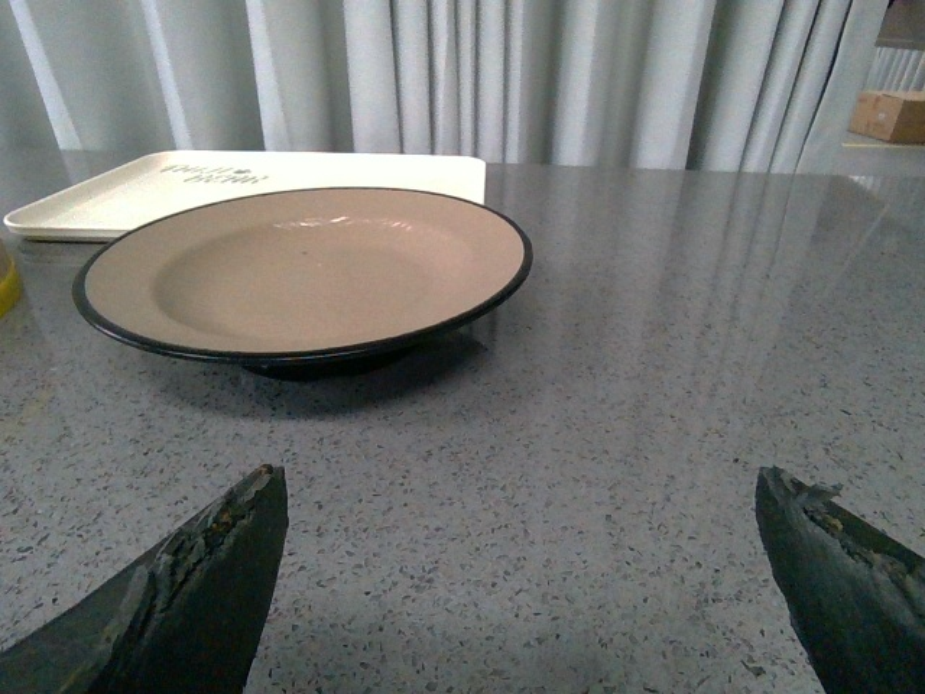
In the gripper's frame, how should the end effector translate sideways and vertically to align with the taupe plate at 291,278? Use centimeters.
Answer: left by 11.1 centimeters; down by 6.3 centimeters
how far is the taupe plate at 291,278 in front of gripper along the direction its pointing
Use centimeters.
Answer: 24.3 centimeters
